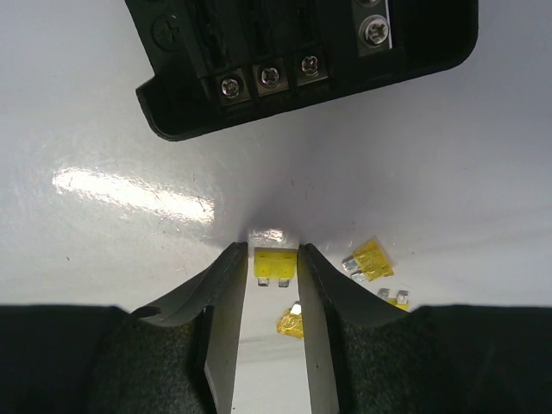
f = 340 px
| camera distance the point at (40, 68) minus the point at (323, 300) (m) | 0.032 |
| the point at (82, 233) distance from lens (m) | 0.146 |
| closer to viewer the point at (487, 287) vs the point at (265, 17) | point at (265, 17) |
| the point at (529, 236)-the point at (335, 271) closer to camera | point at (335, 271) |
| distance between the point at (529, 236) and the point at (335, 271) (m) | 0.103 |
